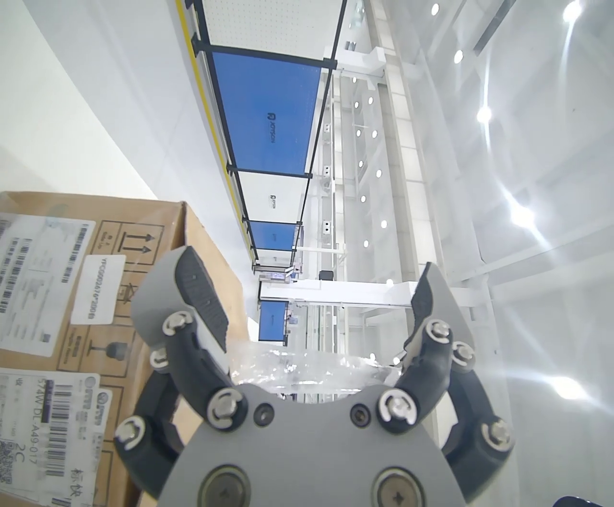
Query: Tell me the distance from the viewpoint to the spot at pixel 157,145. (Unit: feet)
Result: 4.7 feet
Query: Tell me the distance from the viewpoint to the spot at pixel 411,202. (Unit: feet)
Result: 23.1 feet
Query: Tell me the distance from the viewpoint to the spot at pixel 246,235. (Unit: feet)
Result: 16.1 feet
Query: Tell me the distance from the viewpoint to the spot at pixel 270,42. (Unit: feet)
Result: 5.8 feet
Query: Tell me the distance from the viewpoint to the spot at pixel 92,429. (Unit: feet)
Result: 0.4 feet
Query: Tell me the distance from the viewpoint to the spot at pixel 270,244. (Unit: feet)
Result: 18.0 feet
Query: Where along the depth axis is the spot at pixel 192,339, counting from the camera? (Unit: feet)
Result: 0.2 feet
